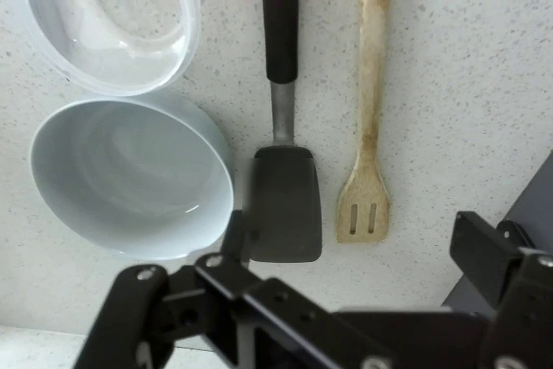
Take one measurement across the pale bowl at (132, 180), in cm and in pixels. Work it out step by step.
Real span ≈ 17.3 cm
Opposite edges: (31, 146), (232, 207)
Apparent span = √((232 - 31)² + (207 - 146)²) = 210 px
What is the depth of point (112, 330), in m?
0.087
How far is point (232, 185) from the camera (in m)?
0.329
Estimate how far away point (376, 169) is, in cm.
38.1
